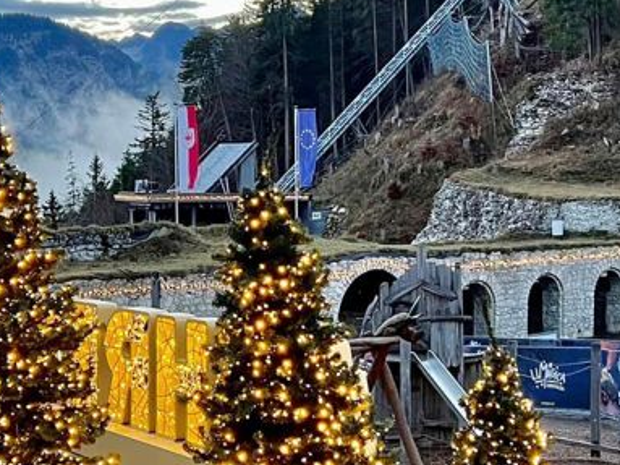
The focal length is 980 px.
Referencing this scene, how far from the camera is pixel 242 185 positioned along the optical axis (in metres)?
55.7

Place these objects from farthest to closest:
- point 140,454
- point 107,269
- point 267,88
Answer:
point 267,88
point 107,269
point 140,454

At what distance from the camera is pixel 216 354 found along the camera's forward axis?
25.8ft

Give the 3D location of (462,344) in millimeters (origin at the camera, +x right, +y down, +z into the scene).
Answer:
(3296, 2433, 21026)

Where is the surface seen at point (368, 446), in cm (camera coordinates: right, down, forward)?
(47, 171, 773)

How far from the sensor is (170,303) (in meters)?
24.5

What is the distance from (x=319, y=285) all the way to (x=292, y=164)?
54.6m

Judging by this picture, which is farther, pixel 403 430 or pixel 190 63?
pixel 190 63

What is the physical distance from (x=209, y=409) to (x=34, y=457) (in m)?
1.55

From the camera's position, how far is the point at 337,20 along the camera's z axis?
6645 centimetres

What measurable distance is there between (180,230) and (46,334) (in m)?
21.4

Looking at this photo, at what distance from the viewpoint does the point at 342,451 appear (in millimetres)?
7597

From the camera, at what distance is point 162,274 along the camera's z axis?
24.5 metres

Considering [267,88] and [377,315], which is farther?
[267,88]

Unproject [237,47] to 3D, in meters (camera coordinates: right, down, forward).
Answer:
(-5.11, -12.86, 69.48)

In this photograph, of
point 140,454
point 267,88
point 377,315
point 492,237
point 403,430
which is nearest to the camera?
point 140,454

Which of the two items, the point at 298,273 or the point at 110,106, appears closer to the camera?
the point at 298,273

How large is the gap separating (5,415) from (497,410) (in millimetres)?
4085

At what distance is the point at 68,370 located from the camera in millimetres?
8181

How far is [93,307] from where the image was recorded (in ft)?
36.9

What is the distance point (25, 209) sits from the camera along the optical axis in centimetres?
852

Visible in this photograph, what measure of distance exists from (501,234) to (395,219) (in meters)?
11.7

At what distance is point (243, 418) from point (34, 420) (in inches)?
70.5
